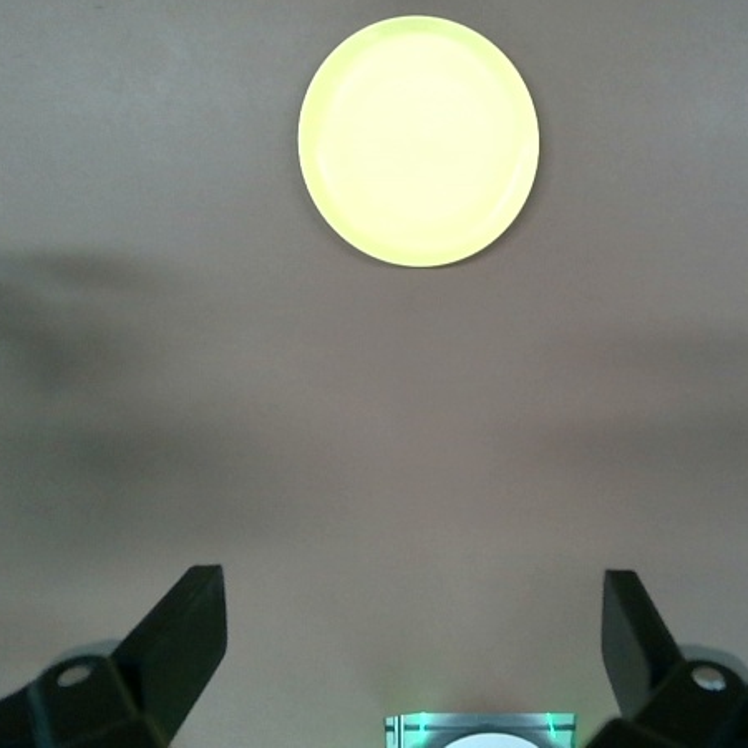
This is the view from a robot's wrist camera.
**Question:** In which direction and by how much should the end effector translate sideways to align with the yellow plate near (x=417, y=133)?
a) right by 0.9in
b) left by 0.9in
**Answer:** b

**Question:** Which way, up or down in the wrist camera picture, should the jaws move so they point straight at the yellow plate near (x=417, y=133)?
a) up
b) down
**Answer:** a

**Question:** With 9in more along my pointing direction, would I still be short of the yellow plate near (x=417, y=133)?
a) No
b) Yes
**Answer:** b

